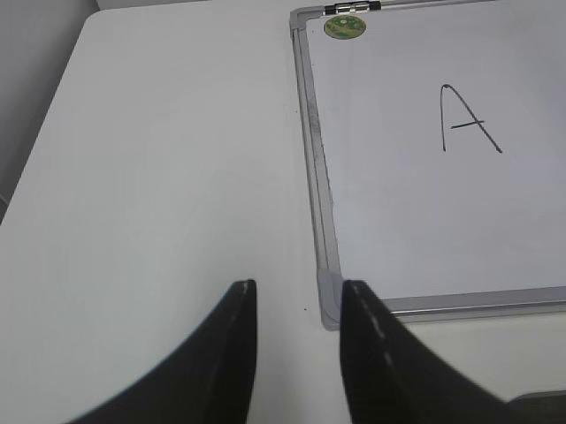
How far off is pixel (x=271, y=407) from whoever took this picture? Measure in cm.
30.5 centimeters
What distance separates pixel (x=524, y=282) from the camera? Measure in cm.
34.5 centimeters
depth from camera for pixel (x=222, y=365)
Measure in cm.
7.6 centimeters
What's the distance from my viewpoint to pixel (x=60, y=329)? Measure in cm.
35.2 centimeters
